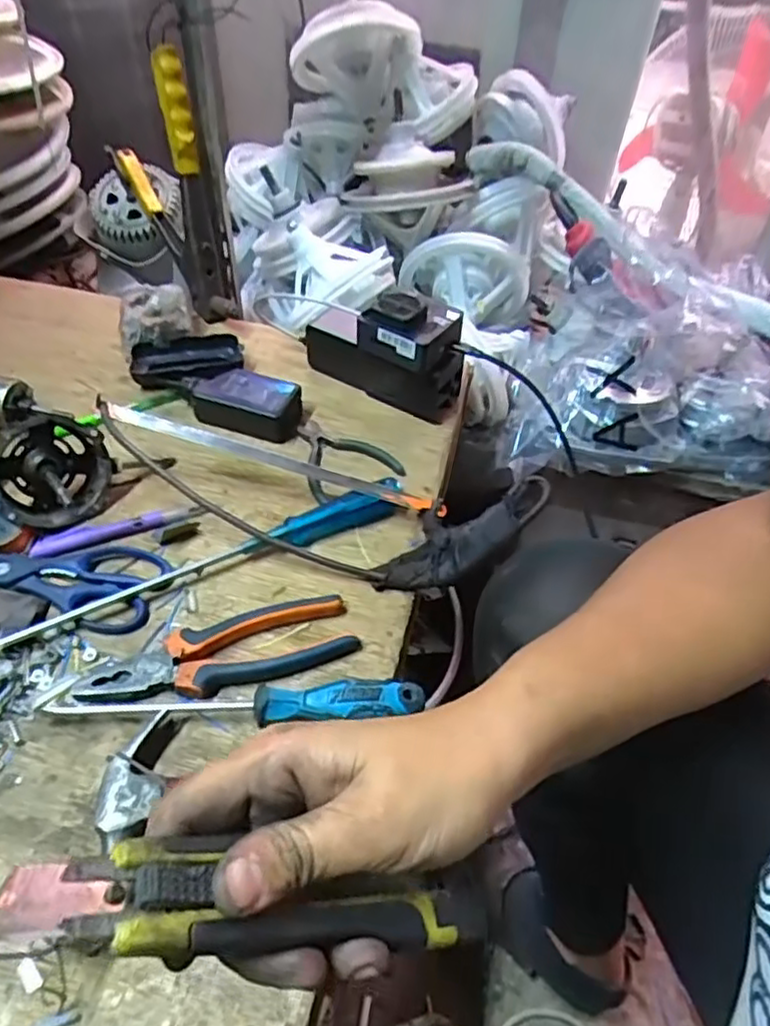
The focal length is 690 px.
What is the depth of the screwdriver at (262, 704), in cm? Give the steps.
Edge pixels: (55, 714), (417, 685)
Real span parallel to the image plane ≈ 24.0 cm
Apparent span = sqrt((417 - 55)^2 + (714 - 685)^2) = 363 px
Distance from the camera = focal length * real span / apparent span = 690 * 24.0 / 363 = 45.6 cm
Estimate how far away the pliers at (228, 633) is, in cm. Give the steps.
Edge pixels: (78, 683), (342, 614)
Real span parallel to the image plane ≈ 19.5 cm
Apparent span = sqrt((342 - 78)^2 + (683 - 614)^2) = 273 px
Distance from the camera = focal length * real span / apparent span = 690 * 19.5 / 273 = 49.3 cm
